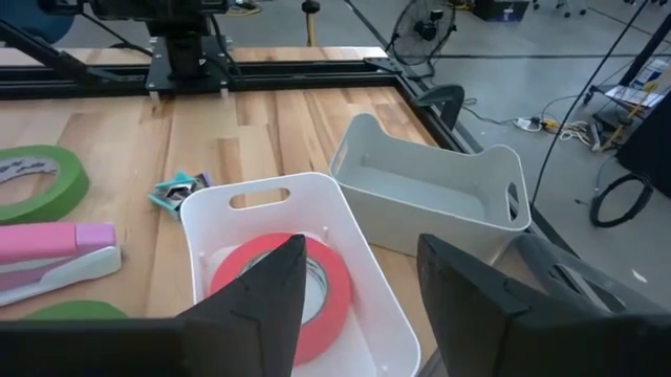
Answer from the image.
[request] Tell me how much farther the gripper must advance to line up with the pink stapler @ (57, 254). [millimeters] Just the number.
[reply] 143
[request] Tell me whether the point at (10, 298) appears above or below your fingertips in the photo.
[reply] below
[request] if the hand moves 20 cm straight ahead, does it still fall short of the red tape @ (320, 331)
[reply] no
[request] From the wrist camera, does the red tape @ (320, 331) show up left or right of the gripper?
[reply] left
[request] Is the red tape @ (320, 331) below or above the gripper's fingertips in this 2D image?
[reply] below
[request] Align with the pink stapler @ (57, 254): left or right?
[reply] left
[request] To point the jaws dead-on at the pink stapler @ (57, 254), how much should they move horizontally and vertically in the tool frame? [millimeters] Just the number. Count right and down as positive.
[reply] -237, 91
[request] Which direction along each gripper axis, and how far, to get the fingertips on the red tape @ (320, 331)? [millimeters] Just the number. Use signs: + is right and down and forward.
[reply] -21, 145, 119
